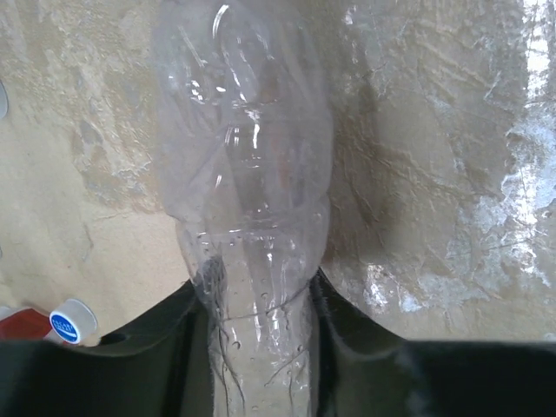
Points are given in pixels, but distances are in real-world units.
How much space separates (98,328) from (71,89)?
17.6 cm

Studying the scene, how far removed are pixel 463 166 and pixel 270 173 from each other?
0.227 ft

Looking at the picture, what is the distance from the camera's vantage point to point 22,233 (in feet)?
0.786

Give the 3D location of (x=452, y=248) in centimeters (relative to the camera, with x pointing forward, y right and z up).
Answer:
(13.3, 6.6, -1.4)

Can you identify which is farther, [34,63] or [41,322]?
[41,322]

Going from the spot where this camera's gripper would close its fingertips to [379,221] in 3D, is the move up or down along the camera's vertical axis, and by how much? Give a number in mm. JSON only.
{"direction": "up", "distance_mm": 20}

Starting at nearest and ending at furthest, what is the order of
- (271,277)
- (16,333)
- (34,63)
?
1. (271,277)
2. (34,63)
3. (16,333)

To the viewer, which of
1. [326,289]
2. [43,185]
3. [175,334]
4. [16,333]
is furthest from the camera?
[16,333]

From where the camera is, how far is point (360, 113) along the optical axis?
0.410 ft

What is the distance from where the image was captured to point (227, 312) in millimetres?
125

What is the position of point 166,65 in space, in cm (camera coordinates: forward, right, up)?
(14.1, -4.9, 6.1)

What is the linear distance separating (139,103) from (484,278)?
0.168 meters

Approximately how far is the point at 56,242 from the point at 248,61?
0.193m

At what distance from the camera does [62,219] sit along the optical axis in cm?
21.6

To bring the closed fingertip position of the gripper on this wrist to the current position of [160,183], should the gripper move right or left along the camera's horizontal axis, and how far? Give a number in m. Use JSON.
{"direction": "left", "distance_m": 0.055}

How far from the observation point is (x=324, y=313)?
88 mm

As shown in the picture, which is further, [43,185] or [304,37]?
[43,185]

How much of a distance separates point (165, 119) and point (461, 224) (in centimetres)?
13.2

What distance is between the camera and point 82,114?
0.174 m

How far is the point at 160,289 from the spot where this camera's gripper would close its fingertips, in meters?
0.094

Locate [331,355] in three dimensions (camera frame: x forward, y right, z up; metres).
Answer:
(0.073, 0.010, -0.031)

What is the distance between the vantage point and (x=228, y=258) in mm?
126

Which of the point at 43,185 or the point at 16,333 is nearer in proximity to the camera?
the point at 43,185

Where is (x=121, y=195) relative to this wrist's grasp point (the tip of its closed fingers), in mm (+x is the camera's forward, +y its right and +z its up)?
(39, -82, 33)

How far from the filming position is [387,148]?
0.414ft

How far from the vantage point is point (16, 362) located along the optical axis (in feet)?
0.119
